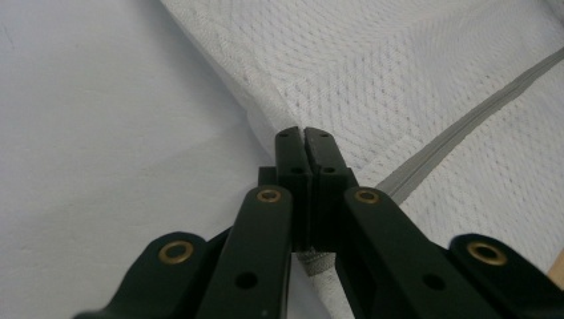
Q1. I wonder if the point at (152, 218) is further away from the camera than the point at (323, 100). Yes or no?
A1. No.

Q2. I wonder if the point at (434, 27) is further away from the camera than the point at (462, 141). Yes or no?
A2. Yes.

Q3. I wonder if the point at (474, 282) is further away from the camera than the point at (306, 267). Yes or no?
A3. No.

